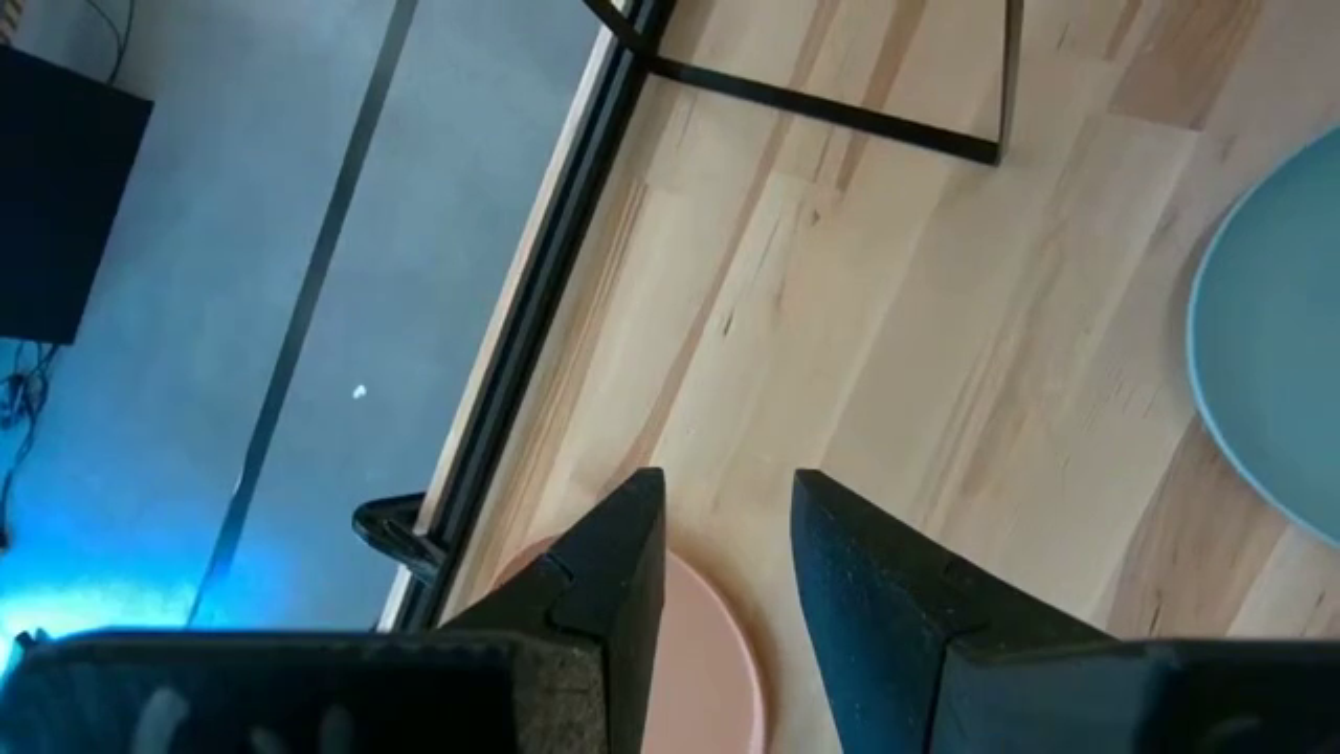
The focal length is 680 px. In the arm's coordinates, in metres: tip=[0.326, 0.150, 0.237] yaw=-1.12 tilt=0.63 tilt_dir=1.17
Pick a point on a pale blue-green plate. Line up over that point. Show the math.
Pale blue-green plate: at (1263, 313)
Spot straight below the gripper: (919, 472)
Offset right in the picture ≈ 0.137 m
Offset up in the picture ≈ 0.065 m
Picture right, in the arm's axes = (cos(yaw), sin(yaw)) = (cos(-1.12), sin(-1.12)) = (0.436, -0.900)
Picture up, in the arm's axes = (-sin(yaw), cos(yaw)) = (0.900, 0.436)
Move = offset right * picture right + offset up * picture up = 0.137 * (0.436, -0.900) + 0.065 * (0.900, 0.436) = (0.118, -0.095) m
Target = tip + move = (0.326, 0.150) + (0.118, -0.095) = (0.444, 0.055) m
Length of the move = sqrt(0.118^2 + (-0.095)^2) = 0.151 m
Already lined up (within 0.02 m)? 0.151 >= 0.02, so no
